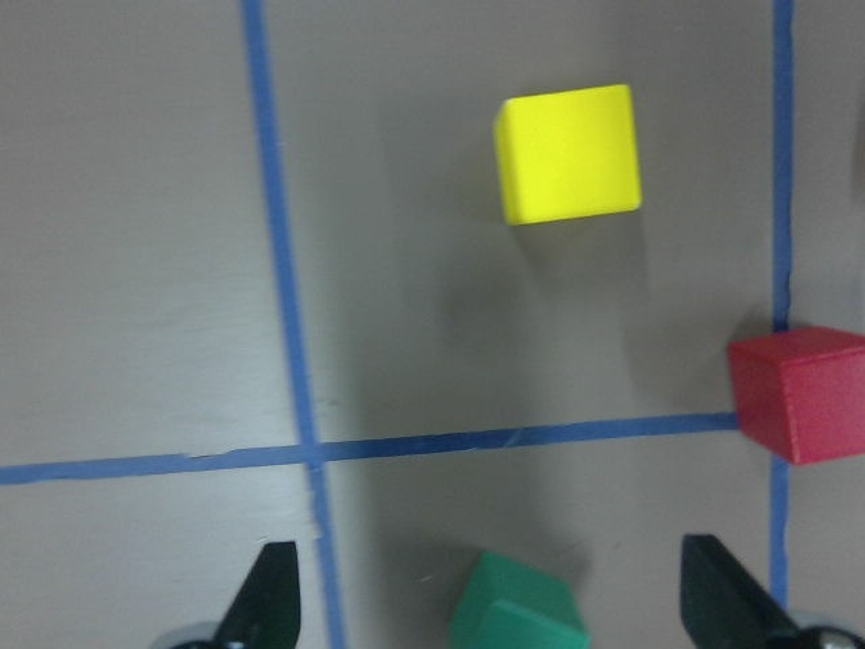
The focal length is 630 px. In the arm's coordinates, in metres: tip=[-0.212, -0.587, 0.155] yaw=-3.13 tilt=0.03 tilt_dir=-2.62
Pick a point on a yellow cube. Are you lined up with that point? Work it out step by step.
Yellow cube: at (565, 145)
Where the gripper would land: (454, 410)
Error right in the picture ≈ 0.043 m
Error up in the picture ≈ 0.120 m
Picture right, in the arm's axes = (cos(yaw), sin(yaw)) = (cos(-3.13), sin(-3.13)) = (-1.000, -0.012)
Picture up, in the arm's axes = (-sin(yaw), cos(yaw)) = (0.012, -1.000)
Move = error right × picture right + error up × picture up = 0.043 × (-1.000, -0.012) + 0.120 × (0.012, -1.000) = (-0.042, -0.121) m
New position = tip + move = (-0.212, -0.587) + (-0.042, -0.121) = (-0.254, -0.708) m
Length of the move = √((-0.042)² + (-0.121)²) = 0.128 m
Lined up (within 0.02 m)? 0.128 ≥ 0.02, so no
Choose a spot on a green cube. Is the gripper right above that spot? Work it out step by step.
Green cube: at (515, 607)
Where the gripper would land: (454, 410)
Error right in the picture ≈ 0.024 m
Error up in the picture ≈ -0.081 m
Picture right, in the arm's axes = (cos(yaw), sin(yaw)) = (cos(-3.13), sin(-3.13)) = (-1.000, -0.012)
Picture up, in the arm's axes = (-sin(yaw), cos(yaw)) = (0.012, -1.000)
Move = error right × picture right + error up × picture up = 0.024 × (-1.000, -0.012) + (-0.081) × (0.012, -1.000) = (-0.025, 0.081) m
New position = tip + move = (-0.212, -0.587) + (-0.025, 0.081) = (-0.237, -0.506) m
Length of the move = √((-0.025)² + 0.081²) = 0.085 m
Lined up (within 0.02 m)? 0.085 ≥ 0.02, so no
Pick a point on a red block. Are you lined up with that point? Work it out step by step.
Red block: at (798, 379)
Where the gripper would land: (454, 410)
Error right in the picture ≈ 0.145 m
Error up in the picture ≈ 0.021 m
Picture right, in the arm's axes = (cos(yaw), sin(yaw)) = (cos(-3.13), sin(-3.13)) = (-1.000, -0.012)
Picture up, in the arm's axes = (-sin(yaw), cos(yaw)) = (0.012, -1.000)
Move = error right × picture right + error up × picture up = 0.145 × (-1.000, -0.012) + 0.021 × (0.012, -1.000) = (-0.145, -0.023) m
New position = tip + move = (-0.212, -0.587) + (-0.145, -0.023) = (-0.357, -0.610) m
Length of the move = √((-0.145)² + (-0.023)²) = 0.147 m
Lined up (within 0.02 m)? 0.147 ≥ 0.02, so no
